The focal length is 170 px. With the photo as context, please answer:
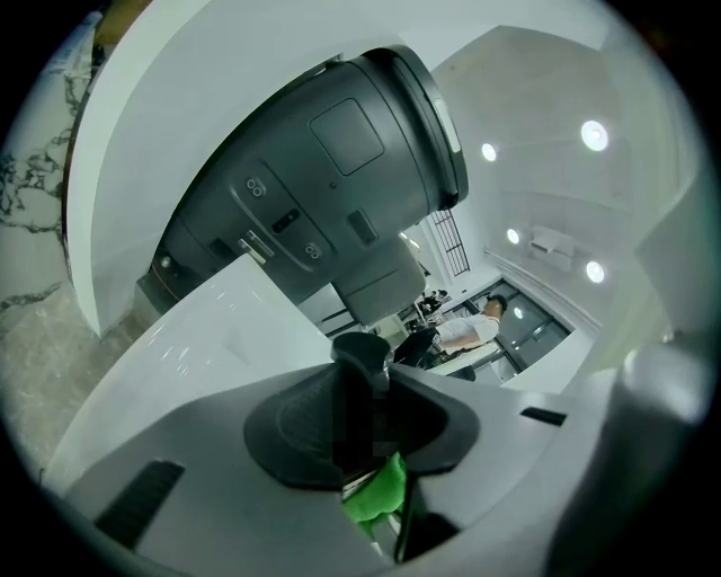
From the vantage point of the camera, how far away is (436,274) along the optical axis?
6131mm

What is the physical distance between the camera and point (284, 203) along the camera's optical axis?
384 mm

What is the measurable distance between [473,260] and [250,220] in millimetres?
7275

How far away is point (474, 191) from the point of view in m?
4.524

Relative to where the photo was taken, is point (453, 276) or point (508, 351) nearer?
point (508, 351)

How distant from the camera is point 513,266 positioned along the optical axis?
4354 millimetres

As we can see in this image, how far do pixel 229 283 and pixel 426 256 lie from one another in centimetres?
636.2

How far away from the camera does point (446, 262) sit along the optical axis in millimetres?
5841

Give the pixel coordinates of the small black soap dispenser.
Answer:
[362,358]

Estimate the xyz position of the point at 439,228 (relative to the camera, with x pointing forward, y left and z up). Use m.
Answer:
(5.319, -2.826, 1.896)

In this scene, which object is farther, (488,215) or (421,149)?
(488,215)

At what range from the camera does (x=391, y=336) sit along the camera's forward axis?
8.130 ft

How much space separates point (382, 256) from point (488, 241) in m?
6.839

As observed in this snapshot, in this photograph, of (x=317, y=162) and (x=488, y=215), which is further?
(x=488, y=215)

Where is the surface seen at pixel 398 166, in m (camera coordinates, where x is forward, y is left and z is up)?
(0.368, -0.102, 0.293)

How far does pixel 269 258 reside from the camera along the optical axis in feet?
1.541

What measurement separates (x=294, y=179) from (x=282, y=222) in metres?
0.116

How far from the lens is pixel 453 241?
18.066ft
